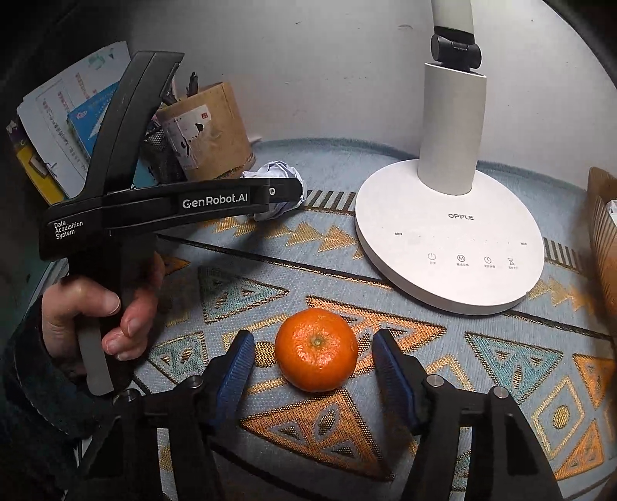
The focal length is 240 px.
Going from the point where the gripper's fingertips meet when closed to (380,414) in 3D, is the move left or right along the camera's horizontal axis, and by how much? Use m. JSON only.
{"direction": "right", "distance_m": 0.033}

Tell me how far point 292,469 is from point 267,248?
0.501 ft

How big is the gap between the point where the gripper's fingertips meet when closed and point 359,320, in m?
0.03

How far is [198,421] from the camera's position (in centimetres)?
6.5

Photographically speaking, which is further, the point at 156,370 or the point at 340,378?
the point at 156,370

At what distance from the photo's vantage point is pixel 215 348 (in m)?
0.14

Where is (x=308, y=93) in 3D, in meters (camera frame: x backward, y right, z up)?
(-0.208, -0.003, 0.199)

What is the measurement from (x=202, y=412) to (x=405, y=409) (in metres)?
0.07

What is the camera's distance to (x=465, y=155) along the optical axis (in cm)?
13.0

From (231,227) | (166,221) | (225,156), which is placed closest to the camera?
(166,221)

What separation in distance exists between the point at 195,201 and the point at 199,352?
98 millimetres

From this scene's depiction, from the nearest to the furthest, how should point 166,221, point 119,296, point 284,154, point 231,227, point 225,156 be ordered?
point 166,221, point 119,296, point 231,227, point 225,156, point 284,154

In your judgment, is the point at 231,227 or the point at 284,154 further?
the point at 284,154

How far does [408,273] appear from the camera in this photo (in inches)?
5.00

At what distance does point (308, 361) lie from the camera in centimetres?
9.6

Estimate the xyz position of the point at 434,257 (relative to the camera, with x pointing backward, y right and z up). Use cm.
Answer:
(-12.9, 7.4, 0.9)

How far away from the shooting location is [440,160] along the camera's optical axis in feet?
0.48

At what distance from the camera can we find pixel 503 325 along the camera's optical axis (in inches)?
4.31

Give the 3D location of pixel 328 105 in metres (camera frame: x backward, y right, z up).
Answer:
(-0.214, 0.019, 0.184)

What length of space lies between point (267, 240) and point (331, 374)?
0.402ft

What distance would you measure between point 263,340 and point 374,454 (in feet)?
0.30

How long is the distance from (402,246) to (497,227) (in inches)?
3.23

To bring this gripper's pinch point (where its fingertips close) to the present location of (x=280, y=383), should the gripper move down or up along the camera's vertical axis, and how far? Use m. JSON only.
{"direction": "down", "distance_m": 0.024}

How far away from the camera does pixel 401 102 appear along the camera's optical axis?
180mm

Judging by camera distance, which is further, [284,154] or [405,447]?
[284,154]

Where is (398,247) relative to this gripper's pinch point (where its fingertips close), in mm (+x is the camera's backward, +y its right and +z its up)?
(-9, 52, 52)

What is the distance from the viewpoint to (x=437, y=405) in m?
0.06
